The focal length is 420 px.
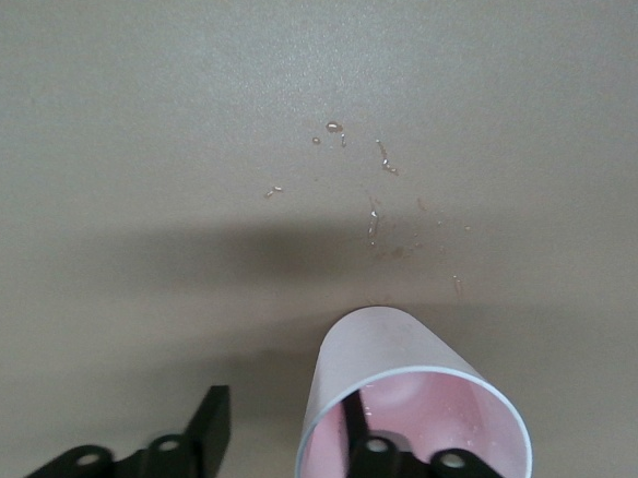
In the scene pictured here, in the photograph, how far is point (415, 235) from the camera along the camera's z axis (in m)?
0.20

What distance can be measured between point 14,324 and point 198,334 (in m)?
0.09

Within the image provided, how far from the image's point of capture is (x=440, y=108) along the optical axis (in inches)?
7.30

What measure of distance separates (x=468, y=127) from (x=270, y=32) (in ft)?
0.31

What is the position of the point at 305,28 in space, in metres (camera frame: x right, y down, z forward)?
(-0.006, -0.087, 0.176)

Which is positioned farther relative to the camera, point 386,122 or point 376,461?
point 386,122

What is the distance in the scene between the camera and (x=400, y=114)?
7.29 inches

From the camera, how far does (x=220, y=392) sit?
15.4 centimetres

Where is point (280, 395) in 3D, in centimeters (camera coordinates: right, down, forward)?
(-2.0, 8.0, 21.2)

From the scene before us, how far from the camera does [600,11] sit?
180 millimetres

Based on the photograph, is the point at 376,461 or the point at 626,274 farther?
the point at 626,274

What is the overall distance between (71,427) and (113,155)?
0.14 meters

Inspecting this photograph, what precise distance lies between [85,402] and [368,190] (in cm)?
17.7

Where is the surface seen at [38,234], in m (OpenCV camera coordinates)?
(-0.129, -0.002, 0.190)

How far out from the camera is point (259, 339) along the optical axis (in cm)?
20.5

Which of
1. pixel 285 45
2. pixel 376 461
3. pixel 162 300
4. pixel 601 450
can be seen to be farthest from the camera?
pixel 601 450

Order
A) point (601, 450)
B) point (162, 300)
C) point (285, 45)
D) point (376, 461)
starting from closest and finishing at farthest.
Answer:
point (376, 461) < point (285, 45) < point (162, 300) < point (601, 450)

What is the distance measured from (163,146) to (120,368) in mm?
111

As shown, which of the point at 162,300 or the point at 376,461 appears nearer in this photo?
the point at 376,461

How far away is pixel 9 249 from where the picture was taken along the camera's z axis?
0.19 metres

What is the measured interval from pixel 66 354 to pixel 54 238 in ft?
0.19

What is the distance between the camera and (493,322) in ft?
0.68

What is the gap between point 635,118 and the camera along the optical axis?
0.622 ft
